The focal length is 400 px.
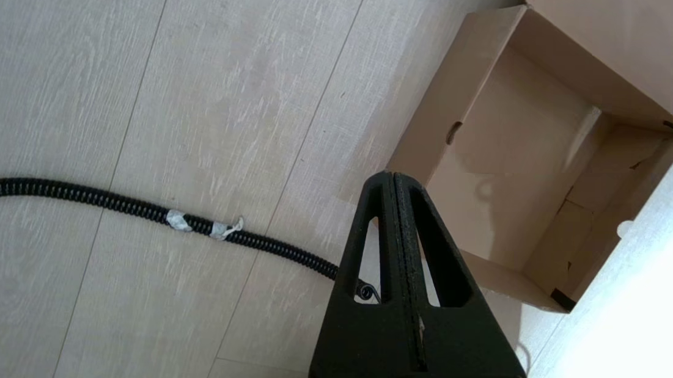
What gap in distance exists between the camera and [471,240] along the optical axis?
25.63 inches

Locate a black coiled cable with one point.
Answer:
[150, 213]

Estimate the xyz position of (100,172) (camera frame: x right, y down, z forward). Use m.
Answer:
(-0.306, -0.021, 0.532)

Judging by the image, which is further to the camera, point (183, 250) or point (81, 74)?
point (183, 250)

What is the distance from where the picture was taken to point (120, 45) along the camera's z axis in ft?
1.617

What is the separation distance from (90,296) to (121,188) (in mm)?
170

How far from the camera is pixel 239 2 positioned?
0.499 m

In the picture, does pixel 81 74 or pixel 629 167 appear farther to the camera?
pixel 629 167

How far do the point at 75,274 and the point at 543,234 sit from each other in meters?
0.736

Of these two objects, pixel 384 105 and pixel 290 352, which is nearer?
pixel 384 105

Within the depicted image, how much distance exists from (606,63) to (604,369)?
0.714m

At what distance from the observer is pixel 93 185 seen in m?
0.535

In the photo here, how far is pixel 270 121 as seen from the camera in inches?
21.69

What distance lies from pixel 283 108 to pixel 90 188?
26.9 centimetres

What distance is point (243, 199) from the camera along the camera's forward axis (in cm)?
57.7

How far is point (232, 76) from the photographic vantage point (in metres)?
0.525

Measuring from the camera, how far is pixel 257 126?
55.0cm

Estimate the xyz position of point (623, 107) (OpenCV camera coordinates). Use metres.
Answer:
(0.419, -0.120, 0.560)
